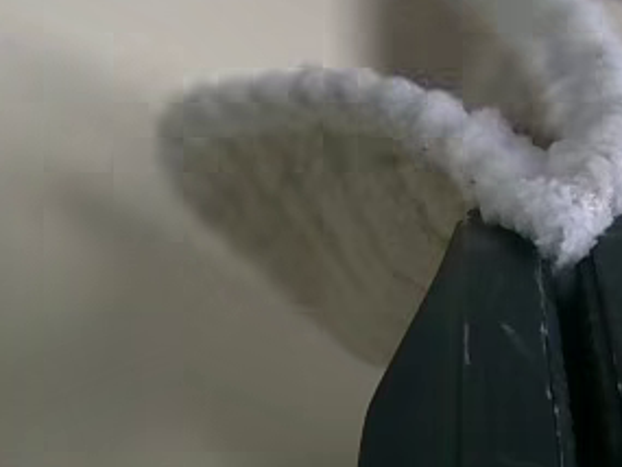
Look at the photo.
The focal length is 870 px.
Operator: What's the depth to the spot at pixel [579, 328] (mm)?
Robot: Estimated at 71 mm.
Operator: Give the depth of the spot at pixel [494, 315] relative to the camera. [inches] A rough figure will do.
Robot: I'd estimate 3 in.
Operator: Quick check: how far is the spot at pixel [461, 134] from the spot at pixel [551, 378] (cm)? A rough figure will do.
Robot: Somewhere around 3 cm.
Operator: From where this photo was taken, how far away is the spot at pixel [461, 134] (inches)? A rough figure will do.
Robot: About 3 in from the camera.
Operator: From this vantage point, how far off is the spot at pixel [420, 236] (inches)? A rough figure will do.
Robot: 4 in.
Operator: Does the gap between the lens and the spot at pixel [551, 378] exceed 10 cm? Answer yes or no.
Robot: No
